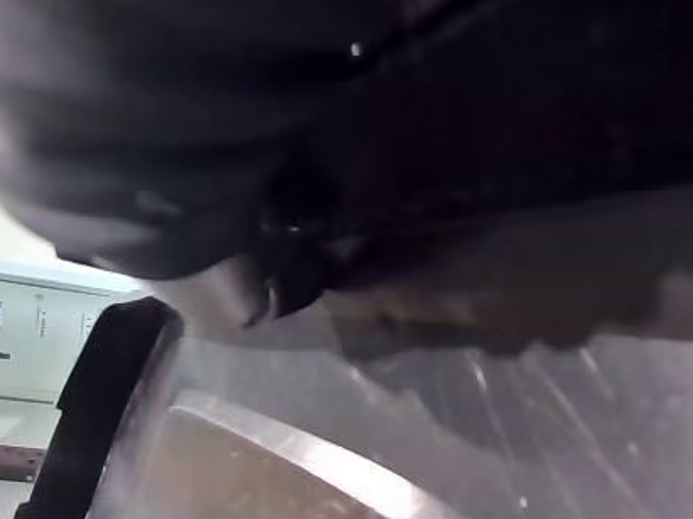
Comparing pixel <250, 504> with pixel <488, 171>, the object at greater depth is pixel <250, 504>.
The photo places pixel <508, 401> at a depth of 8.3 cm.
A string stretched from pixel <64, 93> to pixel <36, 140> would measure 0.8 cm.
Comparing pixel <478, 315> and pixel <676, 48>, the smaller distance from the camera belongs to pixel <676, 48>.
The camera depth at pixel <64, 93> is 7.3 cm.
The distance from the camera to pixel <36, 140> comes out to 7.6 cm.
